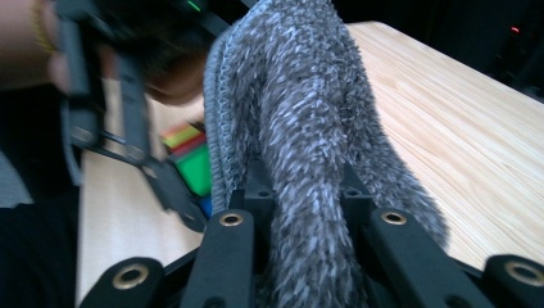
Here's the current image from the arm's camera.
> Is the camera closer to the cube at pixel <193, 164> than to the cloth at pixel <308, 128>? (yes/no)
no
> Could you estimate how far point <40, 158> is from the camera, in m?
The distance from the camera to point <40, 158> is 0.349 metres.
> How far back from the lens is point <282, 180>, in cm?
Point <282, 180> appears at a camera distance of 8.0 centimetres.
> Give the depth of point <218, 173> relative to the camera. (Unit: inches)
Measured from the camera, point <218, 173> is 4.0 inches away.
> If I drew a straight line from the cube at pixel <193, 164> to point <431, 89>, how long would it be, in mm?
The direct distance between the cube at pixel <193, 164> and point <431, 89> works out to 425 millimetres.
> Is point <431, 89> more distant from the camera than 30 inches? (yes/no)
no
